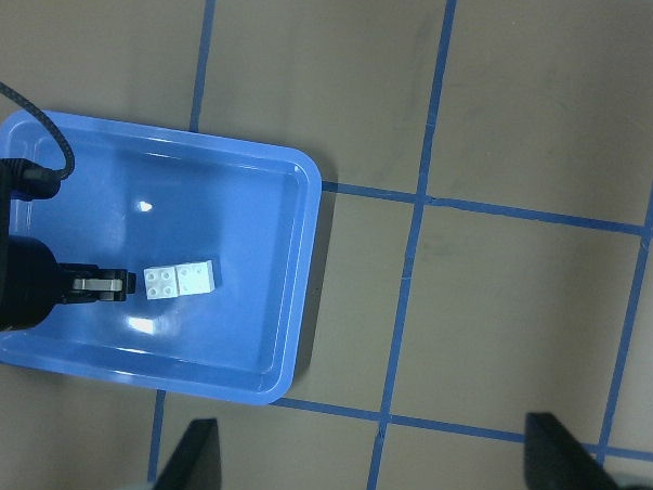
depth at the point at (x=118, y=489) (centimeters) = 57.1
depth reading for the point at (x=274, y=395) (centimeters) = 51.8
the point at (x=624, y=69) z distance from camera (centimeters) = 50.3
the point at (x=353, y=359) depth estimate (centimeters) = 54.4
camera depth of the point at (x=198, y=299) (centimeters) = 54.5
